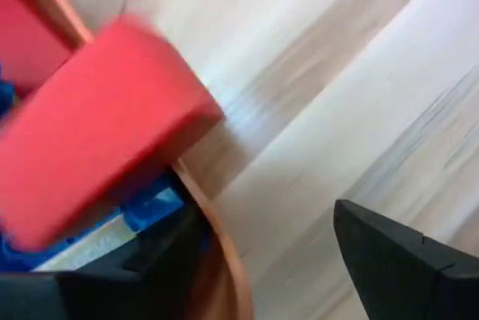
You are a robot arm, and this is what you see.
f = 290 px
<question>Estimate the distance between the fingertips and the red block at [38, 53].
A: 5.7 centimeters
B: 11.4 centimeters</question>
<answer>B: 11.4 centimeters</answer>
